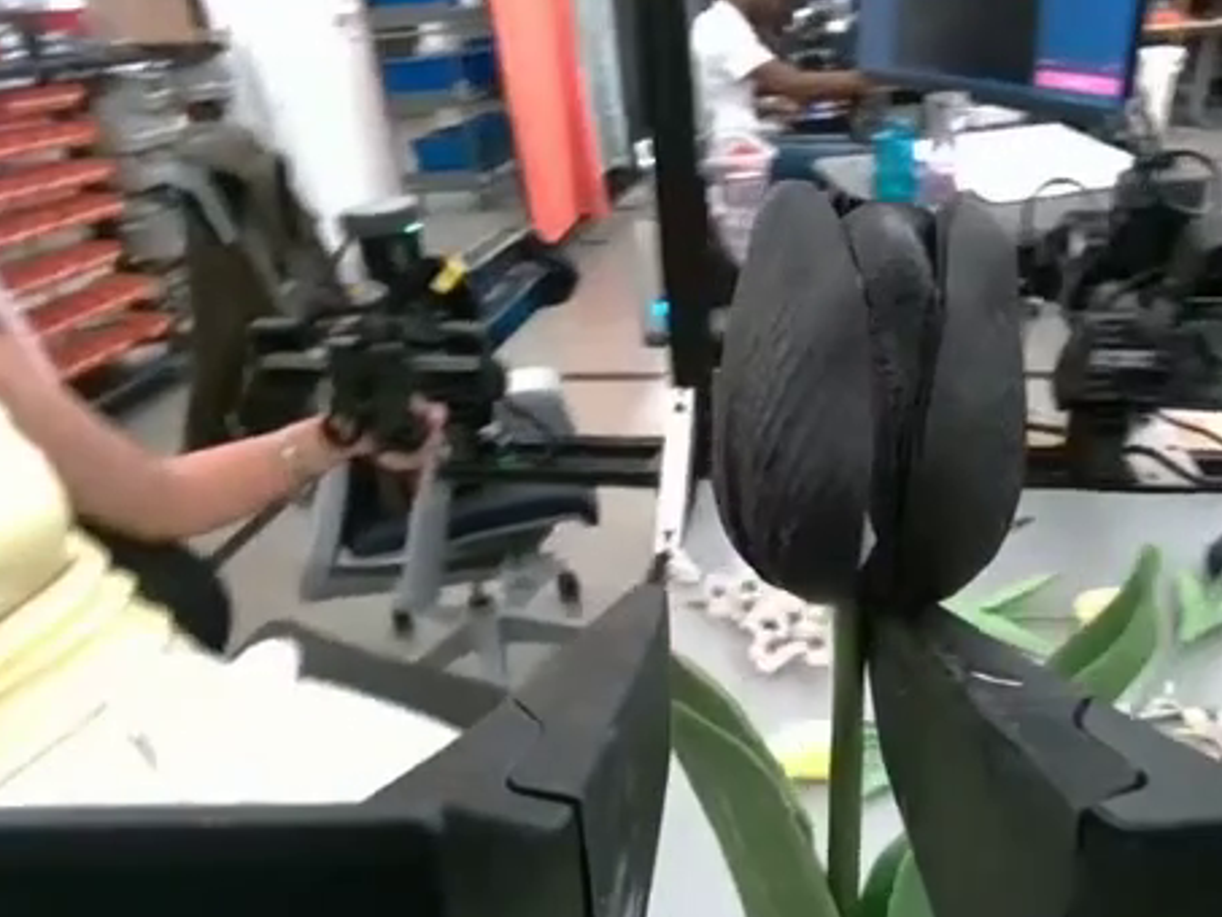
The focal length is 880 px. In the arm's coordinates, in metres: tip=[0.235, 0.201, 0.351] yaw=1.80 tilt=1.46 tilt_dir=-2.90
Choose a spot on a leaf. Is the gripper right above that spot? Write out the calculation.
Leaf: pixel (740, 791)
Spot straight below the gripper: (772, 622)
Gap right in the image ≈ -0.006 m
Gap up in the image ≈ -0.001 m
Image right, in the arm's axes = (cos(yaw), sin(yaw)) = (cos(1.80), sin(1.80)) = (-0.227, 0.974)
Image up, in the arm's axes = (-sin(yaw), cos(yaw)) = (-0.974, -0.227)
Move = gap right * image right + gap up * image up = -0.006 * (-0.227, 0.974) + (-0.001) * (-0.974, -0.227) = (0.002, -0.006) m
Goal = tip + move = (0.235, 0.201) + (0.002, -0.006) = (0.237, 0.195) m
Distance to move = sqrt(0.002^2 + (-0.006)^2) = 0.006 m
Lined up (within 0.02 m)? 0.006 < 0.02, so yes
